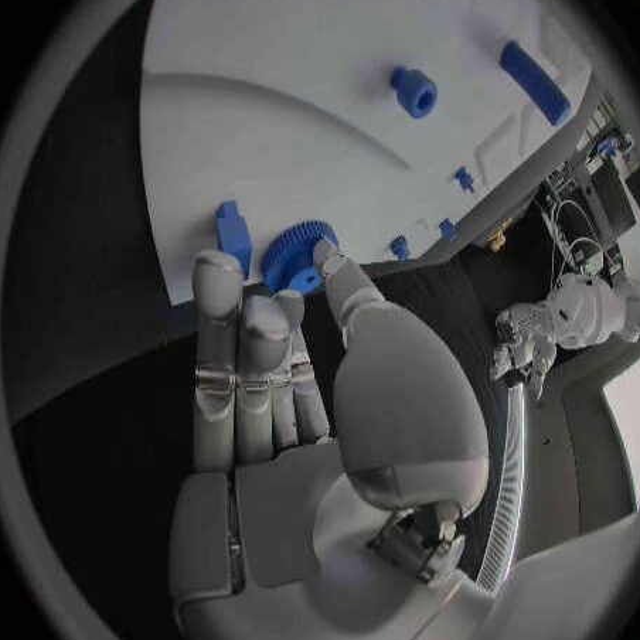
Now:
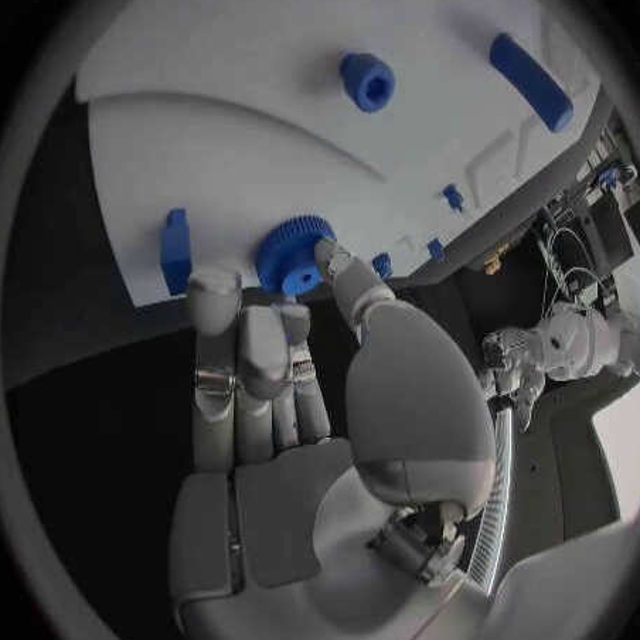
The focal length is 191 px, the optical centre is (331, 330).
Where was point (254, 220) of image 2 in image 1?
[294, 211]
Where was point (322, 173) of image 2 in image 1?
[357, 165]
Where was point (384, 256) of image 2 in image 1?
[401, 239]
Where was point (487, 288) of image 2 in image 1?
[494, 264]
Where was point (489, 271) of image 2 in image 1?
[494, 246]
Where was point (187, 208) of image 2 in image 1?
[237, 201]
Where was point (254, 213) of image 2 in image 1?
[295, 204]
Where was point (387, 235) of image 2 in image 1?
[404, 219]
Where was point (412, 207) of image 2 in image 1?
[428, 191]
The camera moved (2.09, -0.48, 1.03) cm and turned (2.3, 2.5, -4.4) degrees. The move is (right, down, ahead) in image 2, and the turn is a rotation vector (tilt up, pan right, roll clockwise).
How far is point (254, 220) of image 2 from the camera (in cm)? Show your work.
Same point in image 1: (294, 211)
Lens distortion: too large to triangulate
Depth: about 9.4 cm
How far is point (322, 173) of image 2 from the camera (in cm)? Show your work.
Same point in image 1: (357, 165)
Lens distortion: too large to triangulate
Depth: about 8.7 cm
